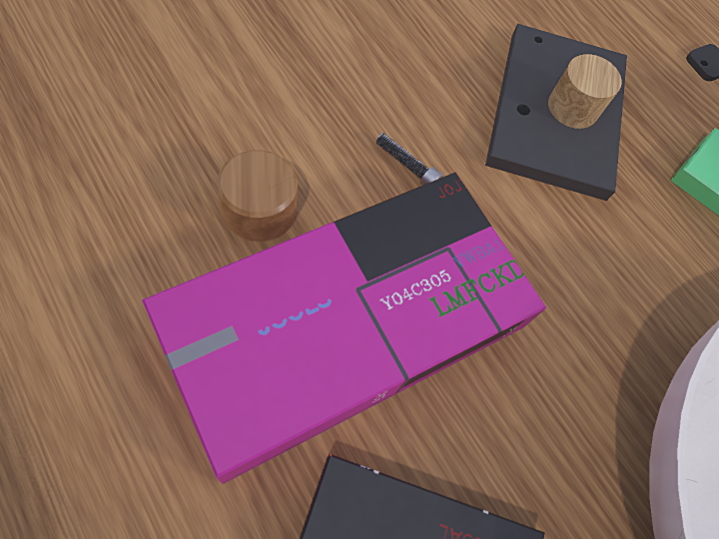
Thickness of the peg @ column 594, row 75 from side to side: 0.024m
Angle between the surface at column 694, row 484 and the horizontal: 0 deg
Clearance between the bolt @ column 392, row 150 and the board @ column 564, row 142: 0.024m
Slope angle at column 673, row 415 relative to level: 87 deg
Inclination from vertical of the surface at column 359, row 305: 90 deg
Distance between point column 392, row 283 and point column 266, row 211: 0.054m
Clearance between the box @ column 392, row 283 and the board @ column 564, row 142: 0.029m
